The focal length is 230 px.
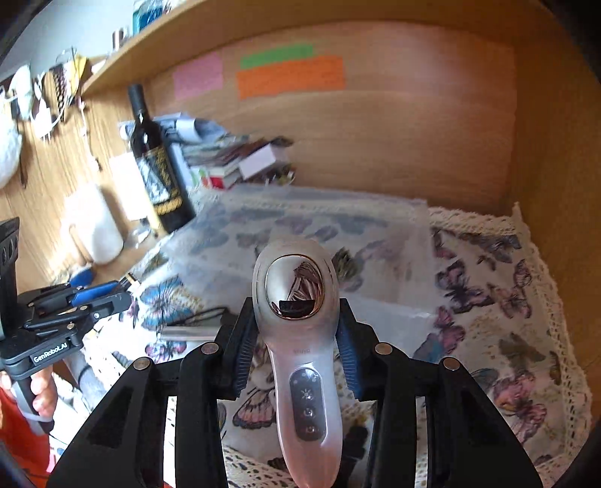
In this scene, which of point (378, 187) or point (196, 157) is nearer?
point (196, 157)

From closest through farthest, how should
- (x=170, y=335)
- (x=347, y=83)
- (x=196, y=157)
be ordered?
(x=170, y=335)
(x=347, y=83)
(x=196, y=157)

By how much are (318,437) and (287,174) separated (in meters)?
0.390

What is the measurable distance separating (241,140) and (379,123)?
0.252 metres

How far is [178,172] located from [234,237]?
0.168 m

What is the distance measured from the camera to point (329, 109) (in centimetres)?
34.5

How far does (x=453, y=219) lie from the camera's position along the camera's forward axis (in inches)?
11.76

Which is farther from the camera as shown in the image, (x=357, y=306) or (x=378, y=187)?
(x=378, y=187)

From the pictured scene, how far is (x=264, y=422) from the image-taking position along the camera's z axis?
0.465 ft

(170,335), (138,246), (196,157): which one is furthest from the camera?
(138,246)

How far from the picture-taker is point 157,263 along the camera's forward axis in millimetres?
314

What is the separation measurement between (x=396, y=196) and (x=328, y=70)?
0.259 meters

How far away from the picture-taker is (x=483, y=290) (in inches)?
7.91

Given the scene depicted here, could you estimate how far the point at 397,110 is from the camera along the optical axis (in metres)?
0.305

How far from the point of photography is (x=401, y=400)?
0.161 ft

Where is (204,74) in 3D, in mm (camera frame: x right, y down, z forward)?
(-189, -364, 356)

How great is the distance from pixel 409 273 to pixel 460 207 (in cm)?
23.8

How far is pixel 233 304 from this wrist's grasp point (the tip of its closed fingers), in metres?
0.134

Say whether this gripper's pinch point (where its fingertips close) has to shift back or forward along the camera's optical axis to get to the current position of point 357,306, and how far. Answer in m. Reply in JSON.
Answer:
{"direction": "forward", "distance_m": 0.094}

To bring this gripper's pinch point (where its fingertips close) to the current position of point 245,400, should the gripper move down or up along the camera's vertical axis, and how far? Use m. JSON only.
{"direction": "down", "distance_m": 0.087}

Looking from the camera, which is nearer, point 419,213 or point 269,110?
point 419,213

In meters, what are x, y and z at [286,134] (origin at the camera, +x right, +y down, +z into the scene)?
(-0.017, -0.216, 0.402)

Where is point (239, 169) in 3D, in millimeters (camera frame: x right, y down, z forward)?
(-103, -145, 400)

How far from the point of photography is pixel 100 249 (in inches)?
13.12

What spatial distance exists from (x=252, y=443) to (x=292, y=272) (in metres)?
0.143

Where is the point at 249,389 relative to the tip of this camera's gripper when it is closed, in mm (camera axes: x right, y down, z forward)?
(-39, 81, 37)

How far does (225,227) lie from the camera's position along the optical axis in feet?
1.193
